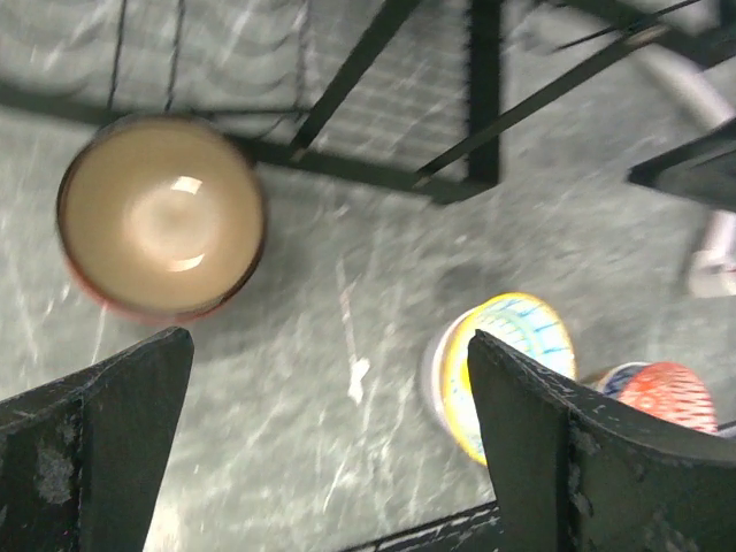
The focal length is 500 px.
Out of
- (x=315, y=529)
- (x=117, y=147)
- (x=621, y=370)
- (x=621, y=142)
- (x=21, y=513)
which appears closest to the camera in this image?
(x=21, y=513)

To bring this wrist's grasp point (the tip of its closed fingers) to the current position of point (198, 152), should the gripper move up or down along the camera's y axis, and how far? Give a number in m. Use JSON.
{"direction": "up", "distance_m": 0.090}

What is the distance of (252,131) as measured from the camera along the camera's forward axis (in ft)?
1.242

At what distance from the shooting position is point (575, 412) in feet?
0.282

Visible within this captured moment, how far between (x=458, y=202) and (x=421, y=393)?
0.546 ft

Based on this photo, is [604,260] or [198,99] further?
[604,260]

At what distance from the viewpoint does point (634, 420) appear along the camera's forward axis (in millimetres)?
83

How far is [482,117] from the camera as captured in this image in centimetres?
46.0

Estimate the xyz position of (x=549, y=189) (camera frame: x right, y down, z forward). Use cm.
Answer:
(17.6, -8.5, 49.1)

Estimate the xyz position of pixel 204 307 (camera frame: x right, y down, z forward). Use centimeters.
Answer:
(-9.3, 1.8, 27.8)

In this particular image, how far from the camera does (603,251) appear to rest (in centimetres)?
50.8

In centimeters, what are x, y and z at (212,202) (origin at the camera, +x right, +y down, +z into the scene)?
(-10.1, -4.7, 31.7)

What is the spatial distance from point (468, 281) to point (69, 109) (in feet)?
1.080

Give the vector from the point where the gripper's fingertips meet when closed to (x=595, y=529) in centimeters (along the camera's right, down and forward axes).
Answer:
(4.6, 1.9, -7.5)

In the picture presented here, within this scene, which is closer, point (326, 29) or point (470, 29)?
point (326, 29)

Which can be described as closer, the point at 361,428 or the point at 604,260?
the point at 361,428

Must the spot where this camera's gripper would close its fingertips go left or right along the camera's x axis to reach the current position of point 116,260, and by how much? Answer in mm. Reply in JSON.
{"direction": "left", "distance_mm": 131}

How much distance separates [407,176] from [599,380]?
0.227 meters

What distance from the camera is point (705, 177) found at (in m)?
0.309

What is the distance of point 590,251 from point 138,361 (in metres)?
0.479

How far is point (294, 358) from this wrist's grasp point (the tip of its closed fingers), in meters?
0.228

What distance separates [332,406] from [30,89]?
29.7 centimetres

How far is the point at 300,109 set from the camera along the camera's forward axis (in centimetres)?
39.8

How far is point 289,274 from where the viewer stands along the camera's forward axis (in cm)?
37.5

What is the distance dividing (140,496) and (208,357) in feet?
0.790

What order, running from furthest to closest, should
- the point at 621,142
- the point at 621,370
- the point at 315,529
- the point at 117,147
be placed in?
the point at 621,142, the point at 621,370, the point at 315,529, the point at 117,147

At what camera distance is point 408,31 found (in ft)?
1.471
